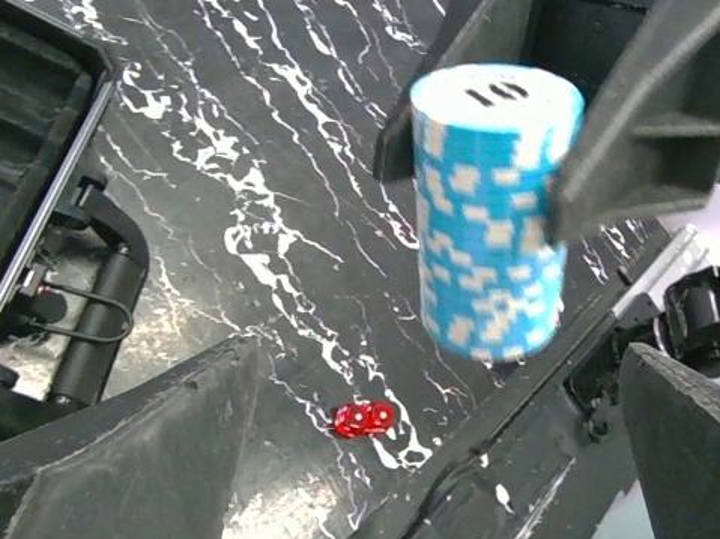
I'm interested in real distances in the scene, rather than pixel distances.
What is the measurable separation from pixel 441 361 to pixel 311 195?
6.53 inches

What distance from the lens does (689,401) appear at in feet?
0.323

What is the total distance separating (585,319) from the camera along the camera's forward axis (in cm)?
63.6

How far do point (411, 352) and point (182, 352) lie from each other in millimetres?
174

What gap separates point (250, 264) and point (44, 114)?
0.153 meters

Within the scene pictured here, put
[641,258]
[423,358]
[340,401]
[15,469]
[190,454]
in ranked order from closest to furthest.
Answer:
[15,469] < [190,454] < [340,401] < [423,358] < [641,258]

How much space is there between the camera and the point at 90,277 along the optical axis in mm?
406

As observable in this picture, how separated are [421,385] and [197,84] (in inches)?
11.14

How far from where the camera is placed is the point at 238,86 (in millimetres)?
524

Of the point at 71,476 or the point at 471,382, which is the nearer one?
the point at 71,476

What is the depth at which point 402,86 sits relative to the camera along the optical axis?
0.629 metres

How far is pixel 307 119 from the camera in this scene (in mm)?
548

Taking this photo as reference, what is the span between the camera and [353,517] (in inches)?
16.84

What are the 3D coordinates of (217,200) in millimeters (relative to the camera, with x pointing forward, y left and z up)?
(472, 98, 48)

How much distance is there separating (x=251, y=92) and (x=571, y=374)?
375 millimetres

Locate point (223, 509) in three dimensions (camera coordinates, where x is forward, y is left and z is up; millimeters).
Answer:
(131, 26, -47)

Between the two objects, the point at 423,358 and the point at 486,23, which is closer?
the point at 486,23

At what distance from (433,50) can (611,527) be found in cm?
50.2

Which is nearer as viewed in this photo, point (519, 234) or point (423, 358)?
point (519, 234)

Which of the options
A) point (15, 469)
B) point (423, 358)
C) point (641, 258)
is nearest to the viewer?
point (15, 469)

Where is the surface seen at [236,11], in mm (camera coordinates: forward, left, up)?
(556, 100, 215)

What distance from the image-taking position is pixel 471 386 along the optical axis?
0.523m

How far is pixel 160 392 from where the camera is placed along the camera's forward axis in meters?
0.107
